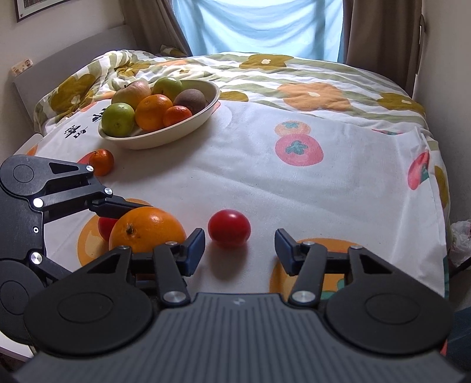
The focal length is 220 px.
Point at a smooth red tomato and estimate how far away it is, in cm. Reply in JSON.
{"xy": [230, 232], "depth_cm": 15.9}
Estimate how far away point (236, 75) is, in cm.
97.4
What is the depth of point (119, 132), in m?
0.273
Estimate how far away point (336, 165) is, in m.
0.228
